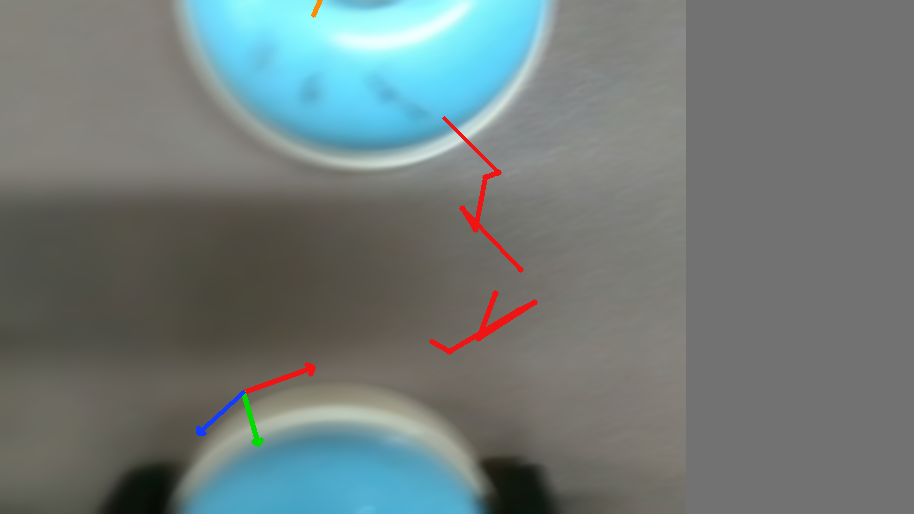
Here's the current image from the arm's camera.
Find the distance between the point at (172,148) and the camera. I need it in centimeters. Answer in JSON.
{"result_cm": 15}
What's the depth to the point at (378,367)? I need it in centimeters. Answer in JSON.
{"result_cm": 16}
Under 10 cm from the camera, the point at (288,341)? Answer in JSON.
{"result": false}
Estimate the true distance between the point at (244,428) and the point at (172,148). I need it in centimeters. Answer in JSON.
{"result_cm": 5}
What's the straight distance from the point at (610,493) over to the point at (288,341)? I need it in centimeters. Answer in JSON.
{"result_cm": 7}
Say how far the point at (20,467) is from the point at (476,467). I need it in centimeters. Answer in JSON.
{"result_cm": 8}
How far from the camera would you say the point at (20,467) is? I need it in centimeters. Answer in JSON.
{"result_cm": 16}
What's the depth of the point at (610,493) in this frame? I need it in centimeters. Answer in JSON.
{"result_cm": 16}
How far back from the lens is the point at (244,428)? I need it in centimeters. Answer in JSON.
{"result_cm": 15}
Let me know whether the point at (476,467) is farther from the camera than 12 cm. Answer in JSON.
{"result": true}
